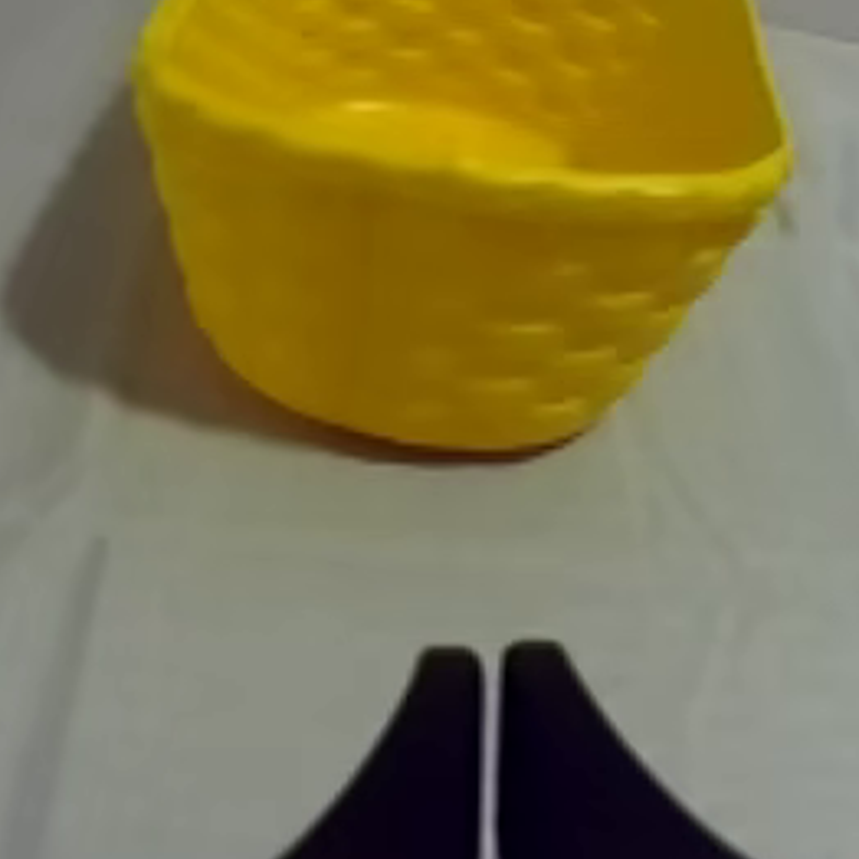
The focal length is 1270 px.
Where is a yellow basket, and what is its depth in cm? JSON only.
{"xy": [463, 113], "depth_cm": 54.4}
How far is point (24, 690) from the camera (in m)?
0.315
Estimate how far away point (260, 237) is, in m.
0.343
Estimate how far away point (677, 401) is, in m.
0.443
